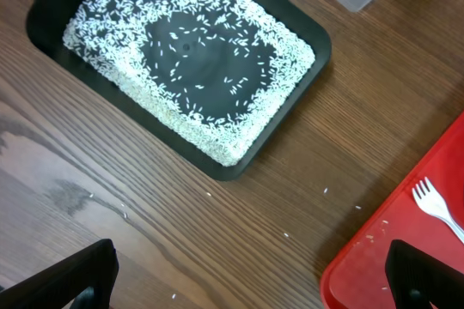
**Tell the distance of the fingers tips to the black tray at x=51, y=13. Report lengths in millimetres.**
346 millimetres

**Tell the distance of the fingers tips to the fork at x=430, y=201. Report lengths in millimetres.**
306 millimetres

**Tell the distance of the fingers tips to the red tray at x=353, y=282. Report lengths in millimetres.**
305 millimetres

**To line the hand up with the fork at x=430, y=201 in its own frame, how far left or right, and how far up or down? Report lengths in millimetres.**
right by 205 millimetres / down by 117 millimetres

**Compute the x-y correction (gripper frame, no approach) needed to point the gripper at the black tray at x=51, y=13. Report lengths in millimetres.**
left by 215 millimetres / up by 79 millimetres

